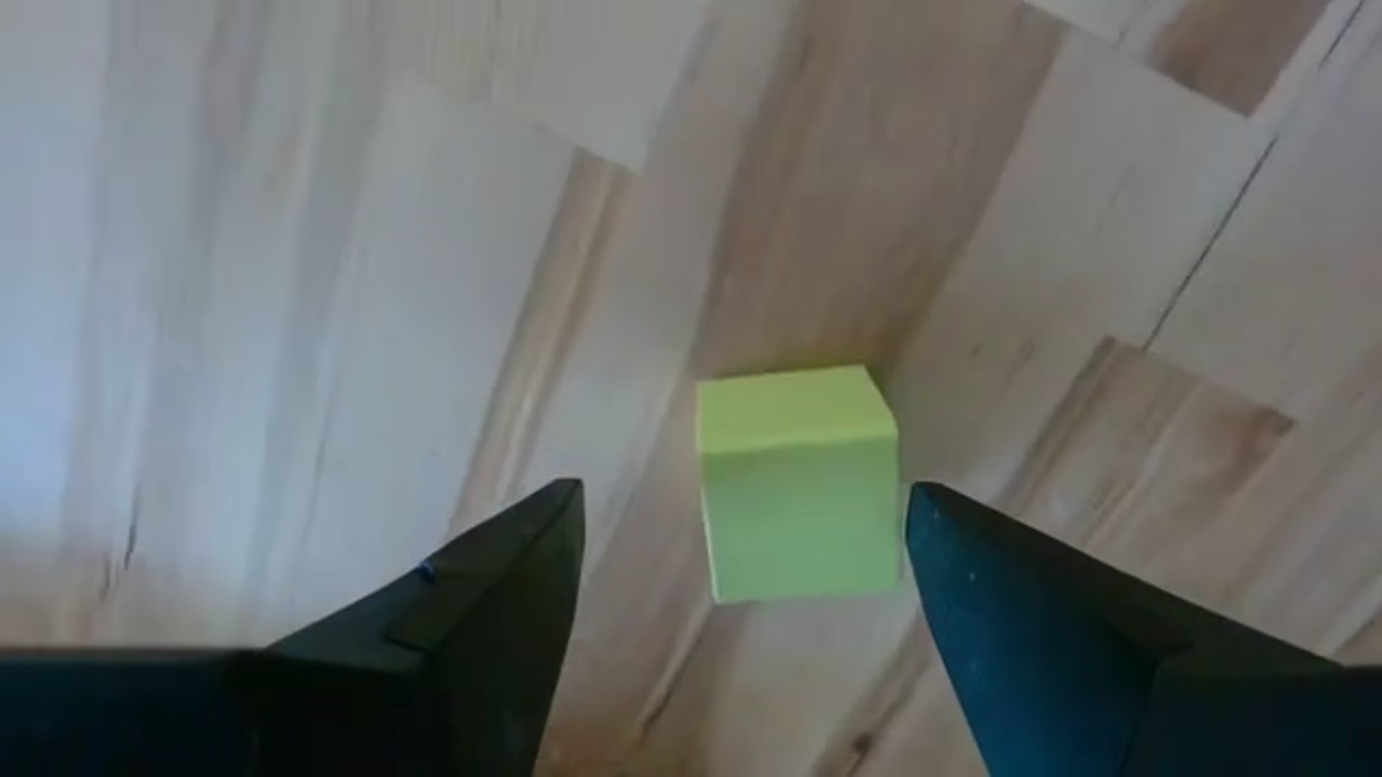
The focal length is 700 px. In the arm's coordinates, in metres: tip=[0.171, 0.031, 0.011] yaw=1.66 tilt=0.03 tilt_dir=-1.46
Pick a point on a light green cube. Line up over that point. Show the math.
Light green cube: at (800, 430)
Where the gripper would land: (760, 512)
Offset right in the picture: about 0.006 m
Offset up in the picture: about 0.013 m
Picture right, in the arm's axes = (cos(yaw), sin(yaw)) = (cos(1.66), sin(1.66)) = (-0.089, 0.996)
Picture up, in the arm's axes = (-sin(yaw), cos(yaw)) = (-0.996, -0.089)
Move = offset right * picture right + offset up * picture up = 0.006 * (-0.089, 0.996) + 0.013 * (-0.996, -0.089) = (-0.013, 0.005) m
New position = tip + move = (0.171, 0.031) + (-0.013, 0.005) = (0.158, 0.036) m
Length of the move = sqrt((-0.013)^2 + 0.005^2) = 0.014 m
Lined up already (within 0.02 m)? 0.014 < 0.02, so yes
